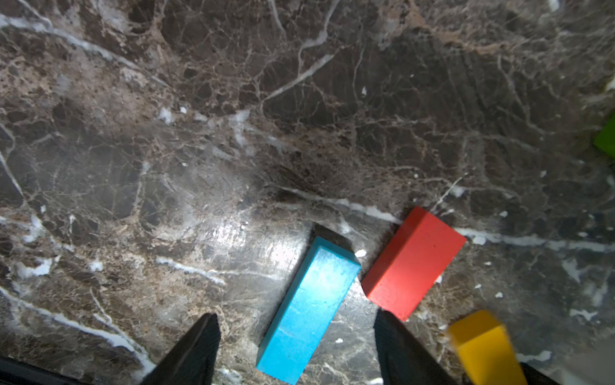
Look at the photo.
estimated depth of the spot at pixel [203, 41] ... 12 centimetres
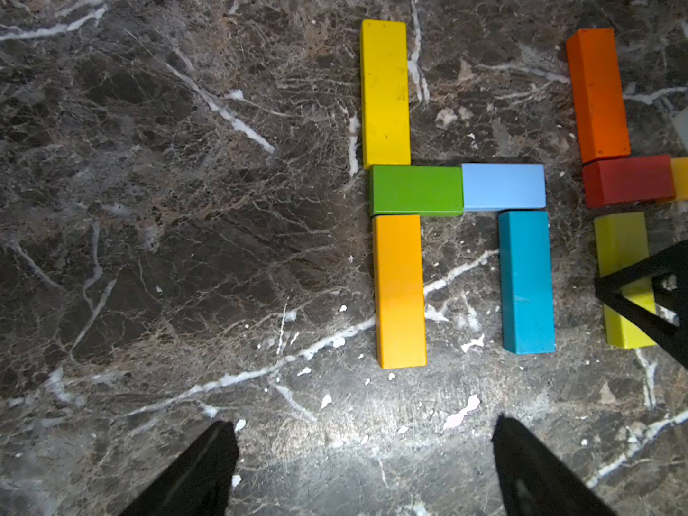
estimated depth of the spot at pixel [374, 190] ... 20 centimetres
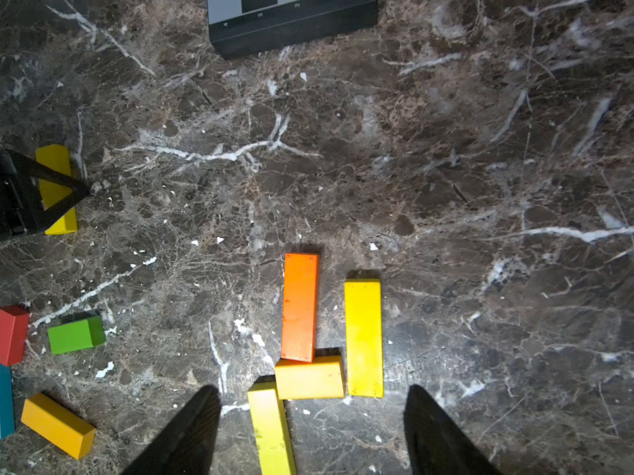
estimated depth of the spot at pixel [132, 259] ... 28 centimetres
